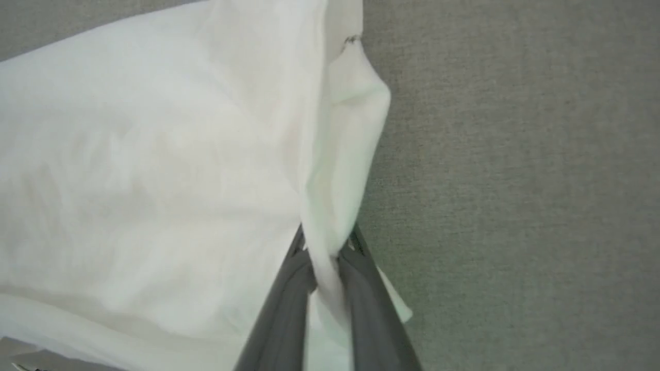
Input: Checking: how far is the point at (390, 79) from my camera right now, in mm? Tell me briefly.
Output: The depth of the point at (390, 79) is 141 mm.
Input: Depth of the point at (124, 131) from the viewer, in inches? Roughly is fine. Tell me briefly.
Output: From where the picture was taken, the point at (124, 131) is about 6 in away.
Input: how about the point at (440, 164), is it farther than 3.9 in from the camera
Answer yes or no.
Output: yes
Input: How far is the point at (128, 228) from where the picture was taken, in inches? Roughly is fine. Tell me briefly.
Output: Relative to the camera, the point at (128, 228) sits at a depth of 6 in.
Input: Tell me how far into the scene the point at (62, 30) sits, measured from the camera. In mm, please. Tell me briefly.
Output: The z-distance from the camera to the point at (62, 30) is 173 mm.
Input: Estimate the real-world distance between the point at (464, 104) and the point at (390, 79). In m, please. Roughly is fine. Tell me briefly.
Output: distance from the point at (464, 104) to the point at (390, 79) is roughly 0.04 m
